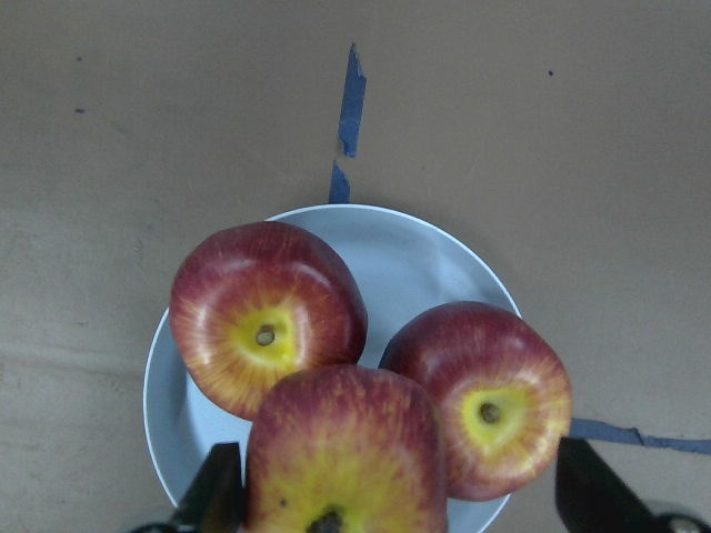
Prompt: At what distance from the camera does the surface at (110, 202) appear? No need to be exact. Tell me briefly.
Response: Depth: 25 centimetres.

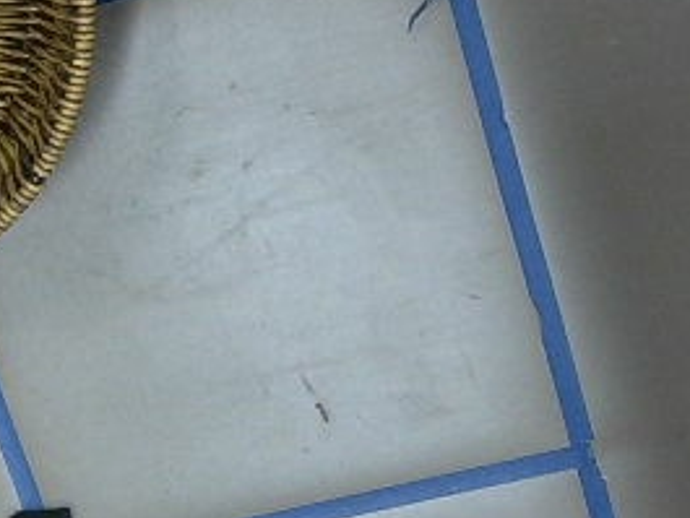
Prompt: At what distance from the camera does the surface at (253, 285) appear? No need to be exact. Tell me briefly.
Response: Depth: 50 centimetres.

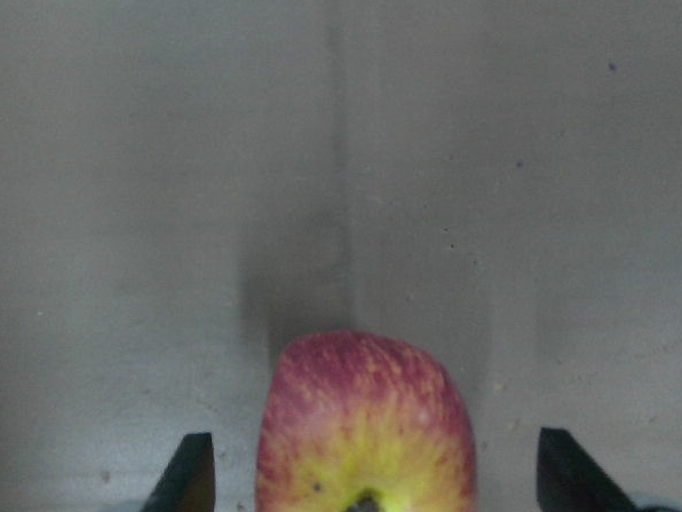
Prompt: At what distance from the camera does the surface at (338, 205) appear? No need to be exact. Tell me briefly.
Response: Depth: 18 centimetres.

